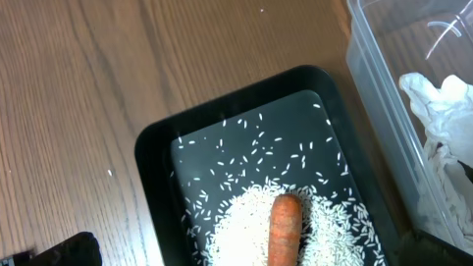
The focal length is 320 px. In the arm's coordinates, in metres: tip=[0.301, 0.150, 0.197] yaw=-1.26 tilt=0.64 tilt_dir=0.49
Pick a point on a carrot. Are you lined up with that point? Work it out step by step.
Carrot: at (287, 217)
Where the gripper would land, going straight down: (272, 211)
Error right in the image ≈ 0.012 m
Error up in the image ≈ -0.005 m
Image right, in the arm's axes = (cos(yaw), sin(yaw)) = (cos(-1.26), sin(-1.26)) = (0.306, -0.952)
Image up, in the arm's axes = (-sin(yaw), cos(yaw)) = (0.952, 0.306)
Move = error right × image right + error up × image up = 0.012 × (0.306, -0.952) + (-0.005) × (0.952, 0.306) = (-0.001, -0.013) m
Goal = tip + move = (0.301, 0.150) + (-0.001, -0.013) = (0.300, 0.137) m
Length of the move = √((-0.001)² + (-0.013)²) = 0.013 m
Lined up (within 0.02 m)? 0.013 < 0.02, so yes
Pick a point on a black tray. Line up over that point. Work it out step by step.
Black tray: at (176, 161)
Where the gripper would land, going straight down: (272, 211)
Error right in the image ≈ -0.097 m
Error up in the image ≈ 0.045 m
Image right, in the arm's axes = (cos(yaw), sin(yaw)) = (cos(-1.26), sin(-1.26)) = (0.306, -0.952)
Image up, in the arm's axes = (-sin(yaw), cos(yaw)) = (0.952, 0.306)
Move = error right × image right + error up × image up = -0.097 × (0.306, -0.952) + 0.045 × (0.952, 0.306) = (0.013, 0.106) m
Goal = tip + move = (0.301, 0.150) + (0.013, 0.106) = (0.314, 0.256) m
Length of the move = √(0.013² + 0.106²) = 0.107 m
Already lined up (within 0.02 m)? 0.107 ≥ 0.02, so no
